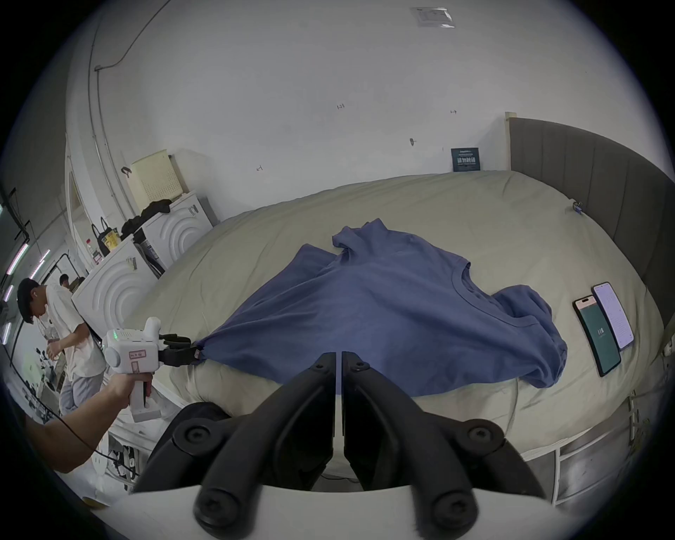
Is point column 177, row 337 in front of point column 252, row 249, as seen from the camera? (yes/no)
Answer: Yes
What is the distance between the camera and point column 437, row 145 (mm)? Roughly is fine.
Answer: Approximately 876 millimetres
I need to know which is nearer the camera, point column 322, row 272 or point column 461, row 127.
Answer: Point column 322, row 272
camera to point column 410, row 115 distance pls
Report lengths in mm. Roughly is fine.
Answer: Approximately 809 millimetres
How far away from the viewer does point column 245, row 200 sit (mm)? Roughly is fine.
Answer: Approximately 1353 millimetres
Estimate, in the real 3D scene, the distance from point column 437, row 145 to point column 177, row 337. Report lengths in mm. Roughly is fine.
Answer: Approximately 1375 millimetres
